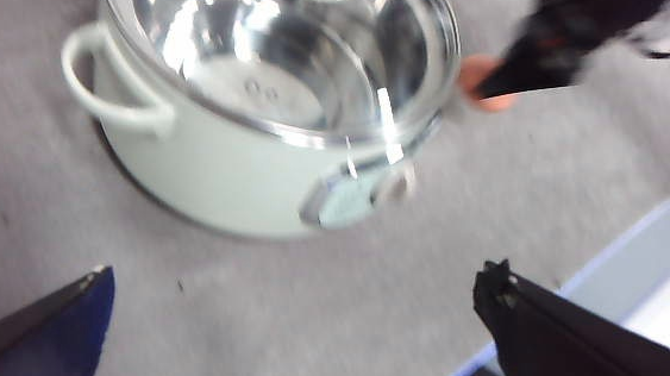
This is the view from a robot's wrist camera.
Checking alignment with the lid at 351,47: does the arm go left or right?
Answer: right
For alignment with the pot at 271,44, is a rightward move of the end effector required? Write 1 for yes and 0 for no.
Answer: 0
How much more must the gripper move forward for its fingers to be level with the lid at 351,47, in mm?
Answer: 370 millimeters
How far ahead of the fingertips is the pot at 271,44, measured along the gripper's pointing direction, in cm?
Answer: 37.8 centimeters
